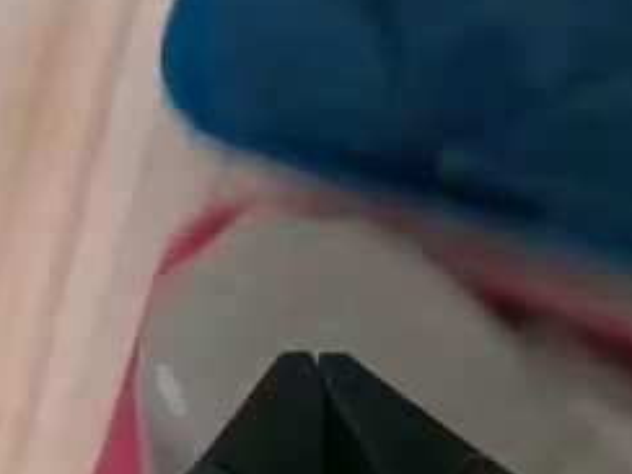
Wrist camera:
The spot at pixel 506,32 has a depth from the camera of 17 cm.
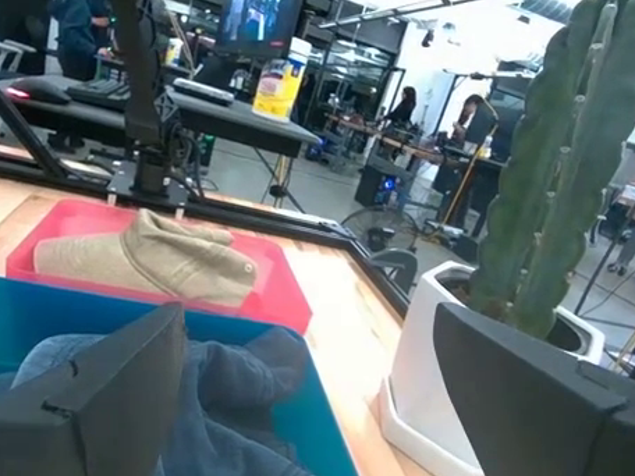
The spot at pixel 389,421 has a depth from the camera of 39 cm.
